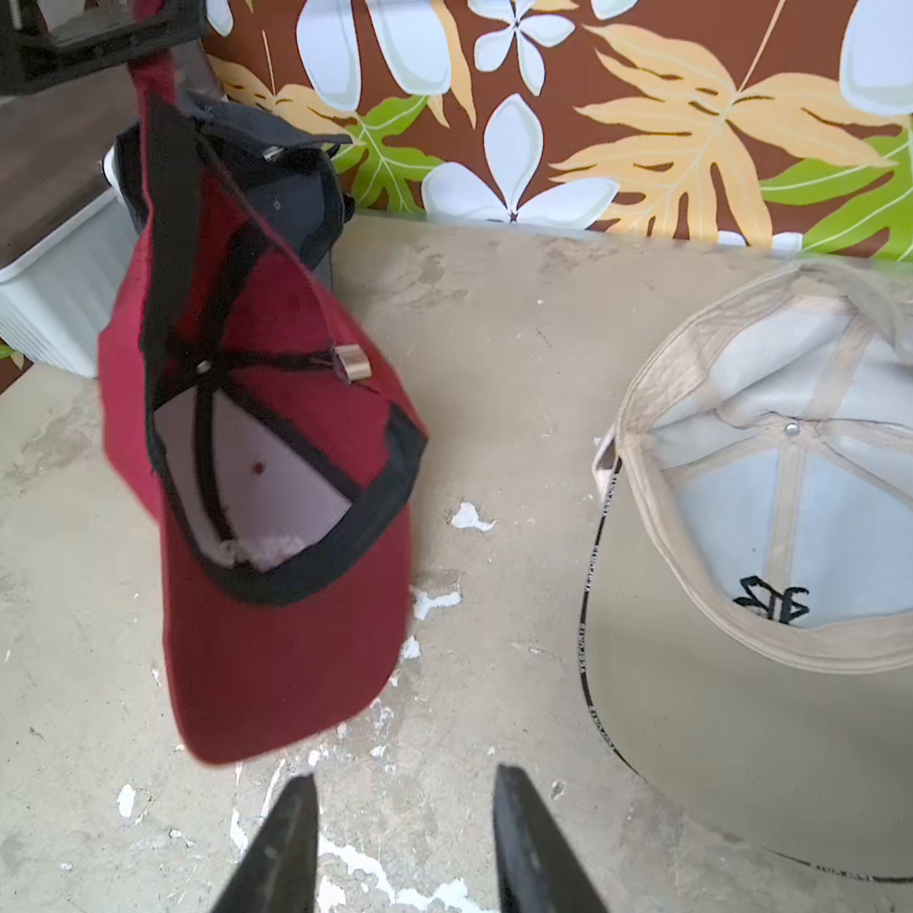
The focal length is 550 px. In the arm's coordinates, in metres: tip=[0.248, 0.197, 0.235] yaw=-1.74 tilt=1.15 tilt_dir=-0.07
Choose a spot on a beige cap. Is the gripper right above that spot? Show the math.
Beige cap: at (852, 680)
Spot straight below the gripper: (503, 910)
Offset right in the picture ≈ 0.164 m
Offset up in the picture ≈ 0.072 m
Picture right, in the arm's axes = (cos(yaw), sin(yaw)) = (cos(-1.74), sin(-1.74)) = (-0.168, -0.986)
Picture up, in the arm's axes = (-sin(yaw), cos(yaw)) = (0.986, -0.168)
Move = offset right * picture right + offset up * picture up = 0.164 * (-0.168, -0.986) + 0.072 * (0.986, -0.168) = (0.043, -0.174) m
Target = tip + move = (0.248, 0.197) + (0.043, -0.174) = (0.291, 0.023) m
Length of the move = sqrt(0.043^2 + (-0.174)^2) = 0.179 m
Lined up (within 0.02 m)? 0.179 >= 0.02, so no
